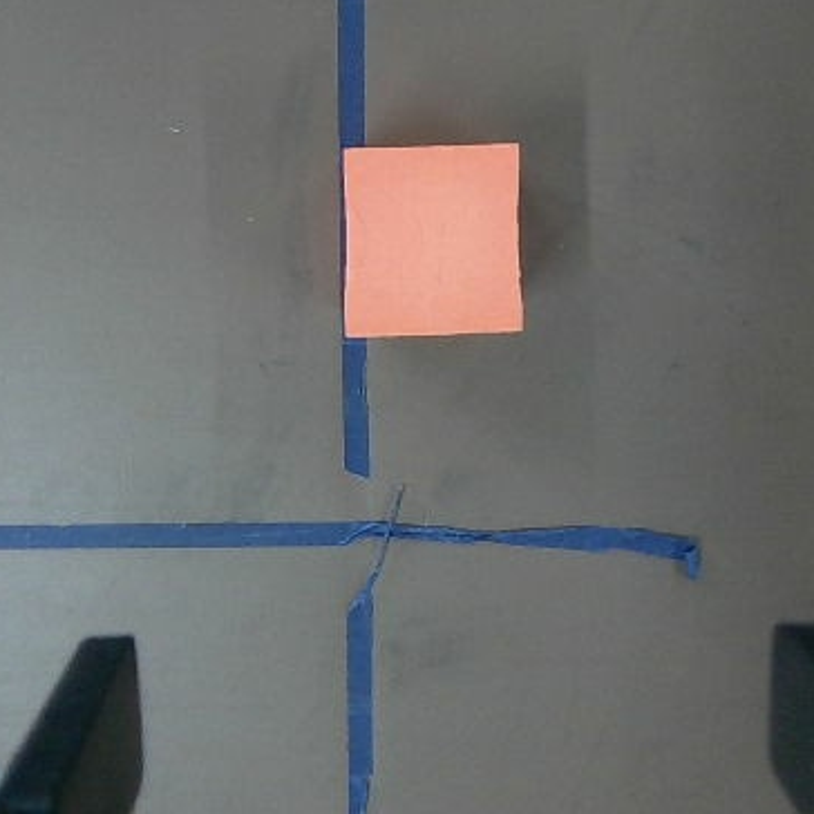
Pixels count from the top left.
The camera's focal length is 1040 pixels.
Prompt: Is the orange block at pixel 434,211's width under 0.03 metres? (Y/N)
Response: N

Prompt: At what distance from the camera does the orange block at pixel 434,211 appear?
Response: Roughly 34.4 centimetres

